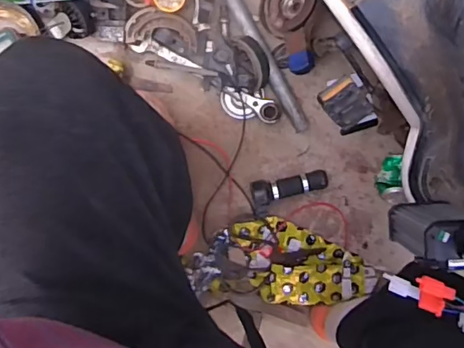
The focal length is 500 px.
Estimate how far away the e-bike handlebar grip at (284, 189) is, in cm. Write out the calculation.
Edge pixels: (251, 196), (328, 178)
True span ≈ 13.7 cm
Span in the image = √((328 − 251)² + (196 − 178)²) = 79 px
Distance = focal length × true span / span in the image = 500 × 13.7 / 79 = 86.7 cm
